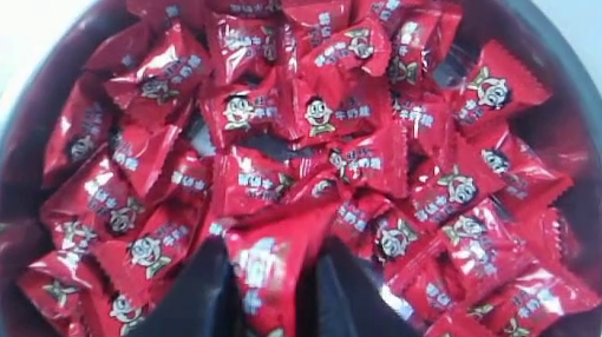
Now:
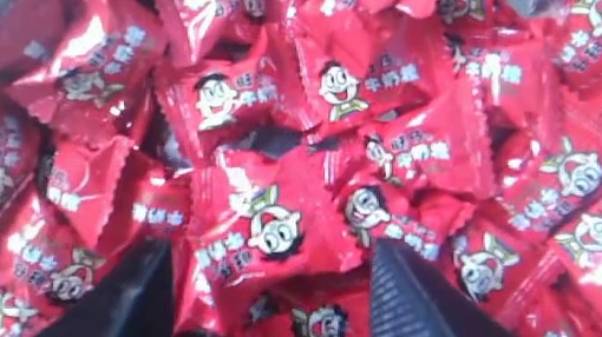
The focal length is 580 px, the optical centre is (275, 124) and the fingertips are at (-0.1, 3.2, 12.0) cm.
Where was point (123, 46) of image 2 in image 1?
[186, 66]
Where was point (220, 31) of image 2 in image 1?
[246, 66]
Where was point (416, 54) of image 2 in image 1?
[370, 100]
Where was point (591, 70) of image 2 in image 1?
[475, 124]
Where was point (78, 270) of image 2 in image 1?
[128, 211]
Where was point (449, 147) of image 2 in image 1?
[381, 162]
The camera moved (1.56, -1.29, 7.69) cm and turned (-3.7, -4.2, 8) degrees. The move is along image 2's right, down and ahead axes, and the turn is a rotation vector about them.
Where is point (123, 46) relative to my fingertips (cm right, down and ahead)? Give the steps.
Same point in image 1: (186, 66)
Lens distortion: small
With the camera's turn undone = (186, 66) rotated by (3.7, 4.2, -8) degrees = (219, 39)
Disparity in x = 219 - 123 = 96 px
Pixels from centre = 219 - 275 = -56 px
Depth = (focal length · move right - pixels from centre · move ahead) / disparity = (580 · 1.56 - (-56) · 7.69) / 96 = (904.8 - (-430.64)) / 96 = 1335.44 / 96 = 13.9 cm
Right of the camera = (x - centre x) · depth / focal length = (123 - 275) · 13.9 / 580 = -3.6 cm
Down from the camera = (y - centre y) · depth / focal length = (46 - 124) · 13.9 / 580 = -1.9 cm
Offset = (right, down, depth) - fingertips = (-3.6, -1.9, 13.9) - (-0.1, 3.2, 12.0) = (-3.5, -5.1, 1.9) cm
Between the fingers? no
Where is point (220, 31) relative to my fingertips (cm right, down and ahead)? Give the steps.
Same point in image 1: (246, 66)
Lens distortion: small
With the camera's turn undone = (246, 66) rotated by (3.7, 4.2, -8) degrees = (278, 30)
Disparity in x = 278 - 220 = 58 px
Pixels from centre = 278 - 275 = 3 px
Depth = (focal length · move right - pixels from centre · move ahead) / disparity = (580 · 1.56 - 3 · 7.69) / 58 = (904.8 - 23.07) / 58 = 881.73 / 58 = 15.2 cm
Right of the camera = (x - centre x) · depth / focal length = (220 - 275) · 15.2 / 580 = -1.4 cm
Down from the camera = (y - centre y) · depth / focal length = (31 - 124) · 15.2 / 580 = -2.4 cm
Offset = (right, down, depth) - fingertips = (-1.4, -2.4, 15.2) - (-0.1, 3.2, 12.0) = (-1.3, -5.6, 3.2) cm
Between the fingers? no
